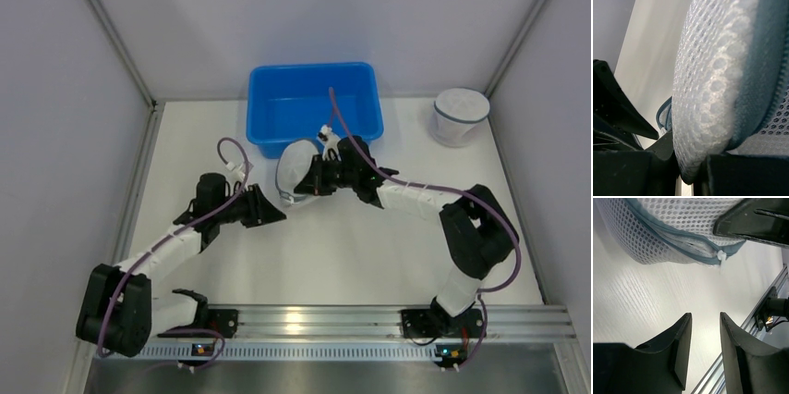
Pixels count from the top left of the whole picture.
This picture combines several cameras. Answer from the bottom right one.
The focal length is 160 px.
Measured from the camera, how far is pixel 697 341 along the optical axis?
309 millimetres

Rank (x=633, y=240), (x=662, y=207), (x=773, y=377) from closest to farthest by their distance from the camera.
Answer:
(x=773, y=377)
(x=662, y=207)
(x=633, y=240)

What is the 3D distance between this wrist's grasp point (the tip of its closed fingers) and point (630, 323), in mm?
114

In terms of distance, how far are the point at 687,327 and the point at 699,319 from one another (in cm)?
20.3

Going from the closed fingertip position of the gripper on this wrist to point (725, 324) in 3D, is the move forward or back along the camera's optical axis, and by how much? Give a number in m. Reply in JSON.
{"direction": "back", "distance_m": 0.040}

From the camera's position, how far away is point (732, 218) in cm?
13.3

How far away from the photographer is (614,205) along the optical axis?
0.134 meters

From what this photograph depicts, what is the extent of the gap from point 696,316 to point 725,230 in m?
0.193

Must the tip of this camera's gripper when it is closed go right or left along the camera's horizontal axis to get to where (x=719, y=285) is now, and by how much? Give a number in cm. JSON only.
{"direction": "right", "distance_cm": 5.2}

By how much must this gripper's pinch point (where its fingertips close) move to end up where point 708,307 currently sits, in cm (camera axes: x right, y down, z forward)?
(2.6, 0.4, 18.1)

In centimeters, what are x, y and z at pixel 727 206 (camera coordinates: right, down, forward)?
(2.9, -7.2, 12.6)

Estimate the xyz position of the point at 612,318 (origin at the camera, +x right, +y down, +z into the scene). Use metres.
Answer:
(-0.096, 0.028, 0.199)

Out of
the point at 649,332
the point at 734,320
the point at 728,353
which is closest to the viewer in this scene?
the point at 728,353

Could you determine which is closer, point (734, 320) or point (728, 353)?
point (728, 353)

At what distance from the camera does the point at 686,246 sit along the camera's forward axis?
5.27 inches

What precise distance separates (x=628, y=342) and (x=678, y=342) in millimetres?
158

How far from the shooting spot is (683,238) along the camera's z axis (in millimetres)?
130

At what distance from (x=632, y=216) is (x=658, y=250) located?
0.106 ft

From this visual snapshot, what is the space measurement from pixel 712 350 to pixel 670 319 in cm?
14.0

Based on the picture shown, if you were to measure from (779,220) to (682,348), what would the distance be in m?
0.145

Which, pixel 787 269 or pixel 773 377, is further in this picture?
pixel 787 269

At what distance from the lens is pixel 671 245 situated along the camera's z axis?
13.2 centimetres

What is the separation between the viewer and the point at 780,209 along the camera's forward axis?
138mm

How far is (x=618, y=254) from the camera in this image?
0.662 ft

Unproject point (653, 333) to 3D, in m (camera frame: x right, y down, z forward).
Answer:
(-0.056, 0.056, 0.240)

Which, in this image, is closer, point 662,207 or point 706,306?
point 662,207

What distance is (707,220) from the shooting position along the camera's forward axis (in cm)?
12.9
